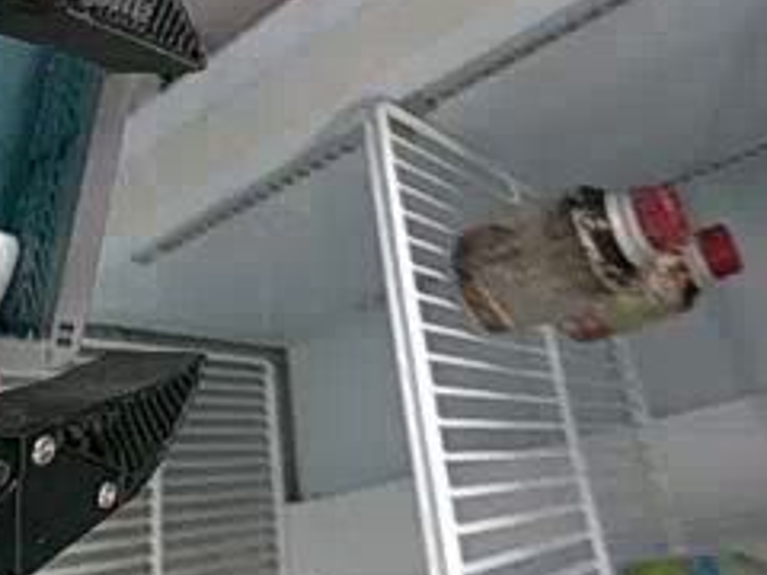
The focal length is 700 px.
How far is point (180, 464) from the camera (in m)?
0.74
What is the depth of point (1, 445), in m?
0.11
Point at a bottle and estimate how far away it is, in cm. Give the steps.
Position in the image: (592, 266)
Edge pixels: (469, 306), (690, 229)
Apparent size = √((690 - 469)² + (306 - 229)²) = 234 px
Real size ≈ 12.6 cm
Depth = focal length × real size / apparent size = 700 × 12.6 / 234 = 37.7 cm
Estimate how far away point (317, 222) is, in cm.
57.4
